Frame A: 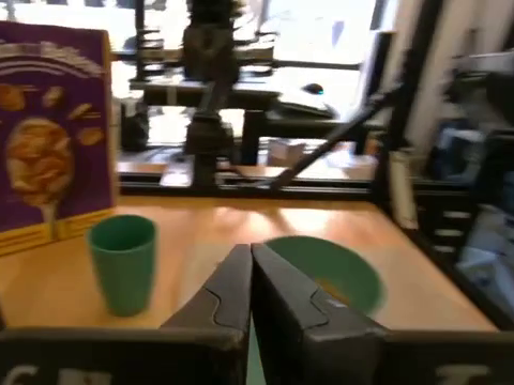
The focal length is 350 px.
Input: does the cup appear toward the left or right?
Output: left
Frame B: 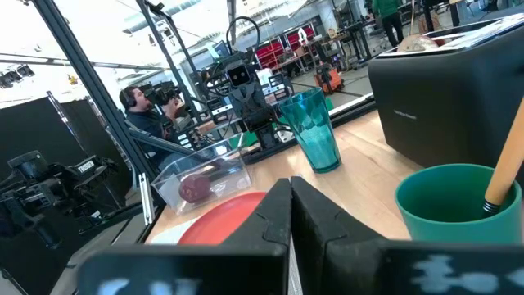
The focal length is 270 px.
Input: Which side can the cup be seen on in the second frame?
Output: right
